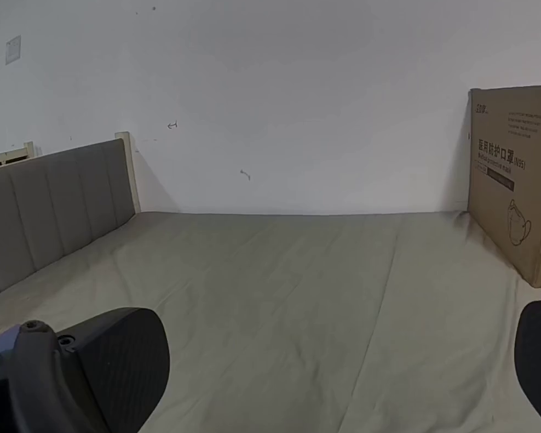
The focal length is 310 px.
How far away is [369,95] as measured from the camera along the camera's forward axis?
3.480ft

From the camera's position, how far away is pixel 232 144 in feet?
4.178

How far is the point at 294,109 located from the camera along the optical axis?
115.7 cm

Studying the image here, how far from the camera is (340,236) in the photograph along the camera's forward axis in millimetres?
1024

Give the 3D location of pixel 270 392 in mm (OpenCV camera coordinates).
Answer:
(-13, 293, 476)

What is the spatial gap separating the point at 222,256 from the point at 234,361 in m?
0.451

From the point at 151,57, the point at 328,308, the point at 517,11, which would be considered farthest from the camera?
the point at 151,57

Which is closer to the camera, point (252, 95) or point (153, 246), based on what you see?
point (153, 246)

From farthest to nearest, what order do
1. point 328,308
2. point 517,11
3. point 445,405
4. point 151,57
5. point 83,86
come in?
point 83,86
point 151,57
point 517,11
point 328,308
point 445,405

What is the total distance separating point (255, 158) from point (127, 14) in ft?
3.140

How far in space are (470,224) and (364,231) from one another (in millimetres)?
395

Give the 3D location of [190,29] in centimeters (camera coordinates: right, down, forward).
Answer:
(-37.9, -76.8, 115.1)

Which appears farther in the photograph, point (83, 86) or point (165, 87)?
point (83, 86)

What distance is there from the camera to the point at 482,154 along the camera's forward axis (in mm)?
899

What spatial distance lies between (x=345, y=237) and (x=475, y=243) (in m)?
0.424

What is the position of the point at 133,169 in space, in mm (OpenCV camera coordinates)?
(-678, -206, 1451)

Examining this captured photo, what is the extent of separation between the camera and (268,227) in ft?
3.843

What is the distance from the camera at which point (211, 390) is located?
0.488m

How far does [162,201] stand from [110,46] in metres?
0.805

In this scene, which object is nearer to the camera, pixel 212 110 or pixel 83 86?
pixel 212 110

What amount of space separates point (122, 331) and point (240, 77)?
1.238 m

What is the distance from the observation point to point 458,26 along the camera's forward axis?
2.831 ft

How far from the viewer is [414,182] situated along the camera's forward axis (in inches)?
44.41
